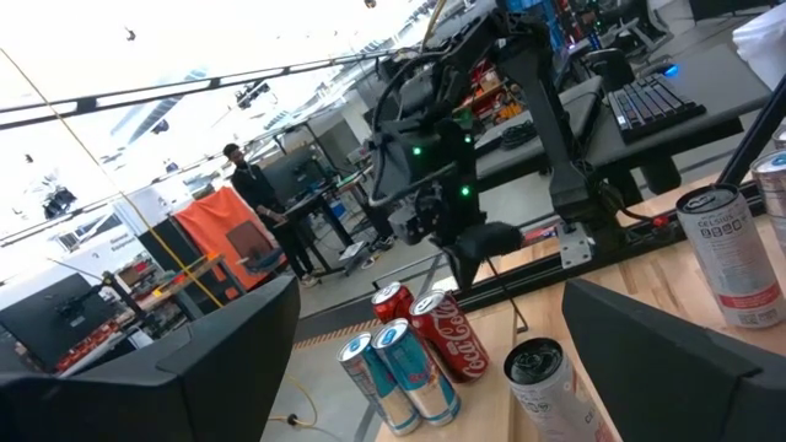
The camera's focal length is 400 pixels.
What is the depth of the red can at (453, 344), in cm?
52.8
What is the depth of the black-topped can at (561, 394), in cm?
34.2
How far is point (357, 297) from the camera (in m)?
3.707
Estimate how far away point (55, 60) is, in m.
3.115
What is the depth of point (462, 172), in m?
0.460
